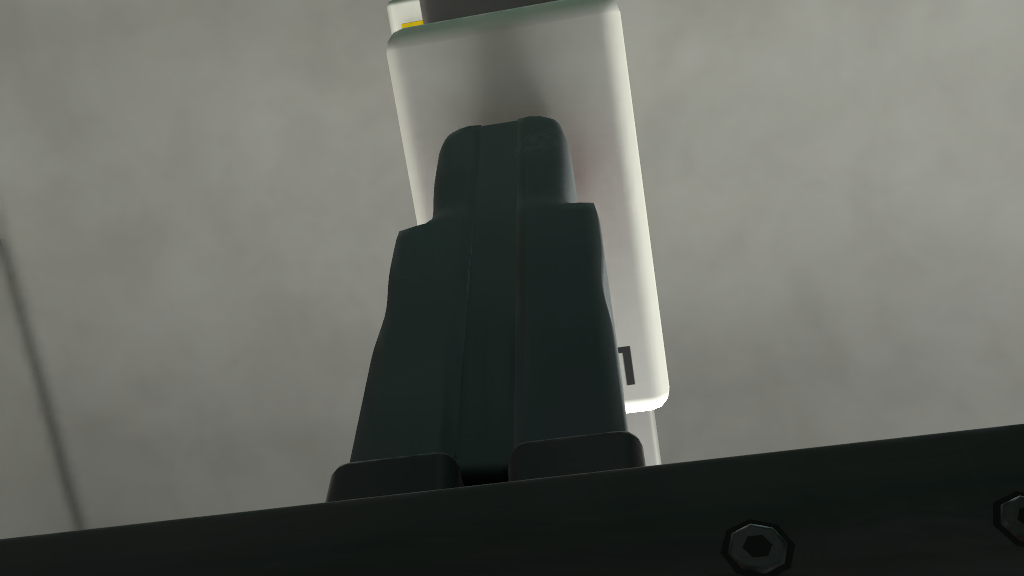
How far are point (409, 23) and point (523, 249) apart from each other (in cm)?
45.0

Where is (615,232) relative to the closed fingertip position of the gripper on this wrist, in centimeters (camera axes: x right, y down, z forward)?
(1.9, 0.6, 1.3)

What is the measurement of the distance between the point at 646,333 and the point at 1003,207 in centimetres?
197.9

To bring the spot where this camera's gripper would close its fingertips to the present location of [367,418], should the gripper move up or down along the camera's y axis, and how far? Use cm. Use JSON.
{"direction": "down", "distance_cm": 3.0}

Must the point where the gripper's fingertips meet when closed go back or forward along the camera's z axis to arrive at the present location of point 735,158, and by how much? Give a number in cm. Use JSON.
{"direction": "forward", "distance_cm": 174.0}

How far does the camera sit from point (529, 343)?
96mm

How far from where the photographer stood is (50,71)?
6.526ft

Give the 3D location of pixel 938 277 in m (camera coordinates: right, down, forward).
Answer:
(0.916, -0.023, 1.905)

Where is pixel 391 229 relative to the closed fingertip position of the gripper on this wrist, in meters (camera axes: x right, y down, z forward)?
(-0.271, -0.115, 1.839)

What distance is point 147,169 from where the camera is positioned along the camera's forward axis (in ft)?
6.611

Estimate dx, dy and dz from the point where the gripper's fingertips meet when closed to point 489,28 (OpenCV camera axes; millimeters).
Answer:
(-5, -31, 8)

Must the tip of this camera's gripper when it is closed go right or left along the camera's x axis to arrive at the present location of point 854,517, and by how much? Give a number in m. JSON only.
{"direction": "right", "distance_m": 0.023}

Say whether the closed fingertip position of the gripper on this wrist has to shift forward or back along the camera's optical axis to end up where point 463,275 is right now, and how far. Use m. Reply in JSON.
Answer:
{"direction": "back", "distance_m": 0.043}

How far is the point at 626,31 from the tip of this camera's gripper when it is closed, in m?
1.801

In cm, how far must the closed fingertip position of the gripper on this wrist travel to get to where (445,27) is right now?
3.5

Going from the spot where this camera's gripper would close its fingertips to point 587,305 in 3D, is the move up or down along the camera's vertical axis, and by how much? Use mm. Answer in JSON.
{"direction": "down", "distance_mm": 18}

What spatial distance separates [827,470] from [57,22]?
2.244m

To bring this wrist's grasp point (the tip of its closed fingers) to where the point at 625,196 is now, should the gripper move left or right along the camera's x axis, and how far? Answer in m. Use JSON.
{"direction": "right", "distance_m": 0.021}

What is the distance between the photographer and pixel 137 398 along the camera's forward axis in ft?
7.000

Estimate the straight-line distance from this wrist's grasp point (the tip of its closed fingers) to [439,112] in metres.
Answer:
0.024
